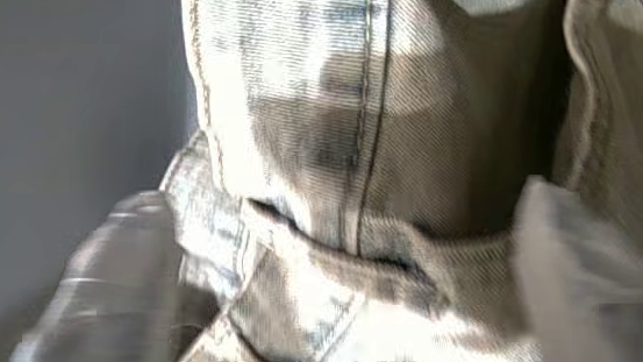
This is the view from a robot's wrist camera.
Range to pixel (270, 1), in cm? 14.8 centimeters.
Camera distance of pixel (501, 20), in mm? 151 millimeters.
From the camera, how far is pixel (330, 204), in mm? 148 millimeters.
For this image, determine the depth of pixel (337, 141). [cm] 14.6 centimeters.
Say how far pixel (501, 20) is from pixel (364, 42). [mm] 29 millimeters.
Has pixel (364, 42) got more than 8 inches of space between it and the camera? Nope.
